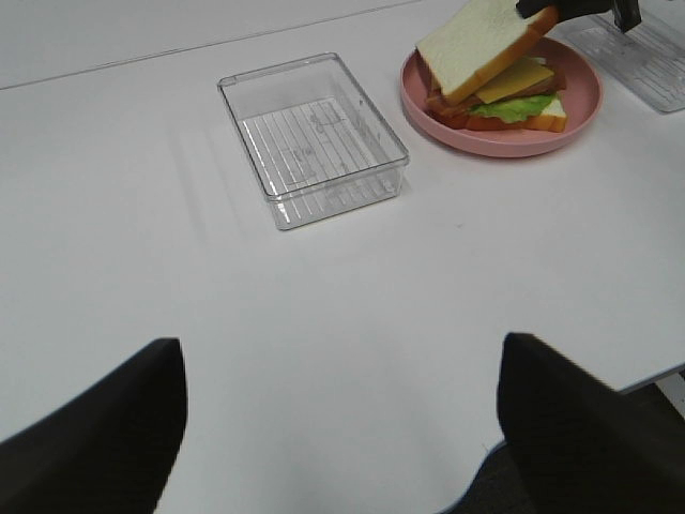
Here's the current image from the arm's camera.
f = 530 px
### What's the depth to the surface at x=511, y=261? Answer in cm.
44.6 cm

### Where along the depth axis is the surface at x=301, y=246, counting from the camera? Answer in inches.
18.3 in

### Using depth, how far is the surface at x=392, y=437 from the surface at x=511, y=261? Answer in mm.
182 mm

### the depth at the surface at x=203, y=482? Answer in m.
0.338 m

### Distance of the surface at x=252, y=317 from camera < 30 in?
yes

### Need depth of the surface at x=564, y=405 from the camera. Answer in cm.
9.1 cm

